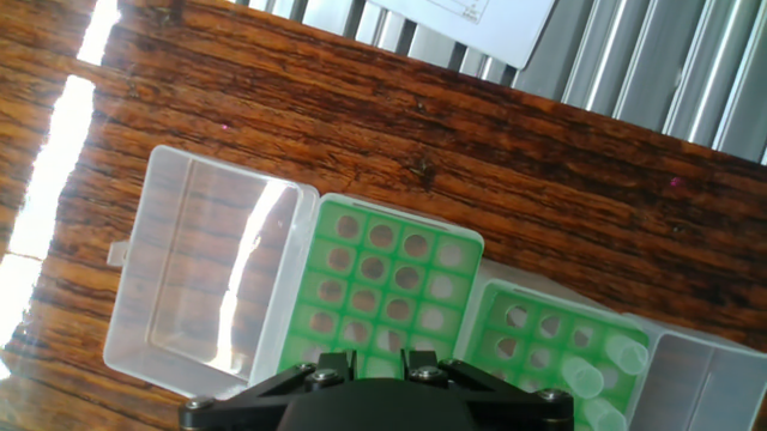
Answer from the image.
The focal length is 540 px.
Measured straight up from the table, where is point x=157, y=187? Its height is 4 inches.
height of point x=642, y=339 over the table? It's 6 inches up.
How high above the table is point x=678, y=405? It's 2 inches up.
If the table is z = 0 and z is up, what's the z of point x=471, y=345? Its height is 5 inches.
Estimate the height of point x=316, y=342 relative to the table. Its height is 5 inches.
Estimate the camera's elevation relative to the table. The camera is at 16 inches.
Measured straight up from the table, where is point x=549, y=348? Its height is 5 inches.
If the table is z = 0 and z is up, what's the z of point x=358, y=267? Its height is 5 inches.
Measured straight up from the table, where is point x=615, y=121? Its height is 0 inches.
